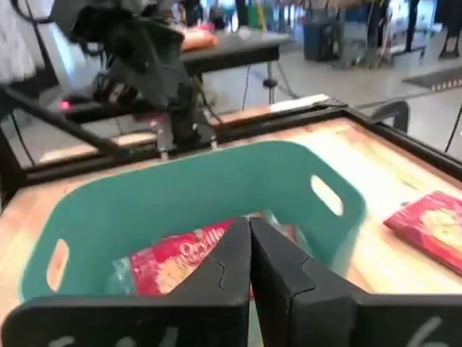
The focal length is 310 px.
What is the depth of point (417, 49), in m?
4.319
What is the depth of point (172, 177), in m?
0.344
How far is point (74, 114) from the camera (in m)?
0.877
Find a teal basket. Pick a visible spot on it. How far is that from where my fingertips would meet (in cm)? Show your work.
Where the fingertips would meet: pixel (251, 228), depth ≈ 10.9 cm
Teal basket: pixel (141, 205), depth ≈ 34.4 cm
Forward = object depth - fingertip depth = 34.4 - 10.9 = 23.5 cm
Right of the fingertips ≈ -9.9 cm
Down from the fingertips ≈ 1.5 cm
Total distance = √(forward² + right² + down²) = √(23.5² + (-9.9)² + 1.5²) = 25.5 cm
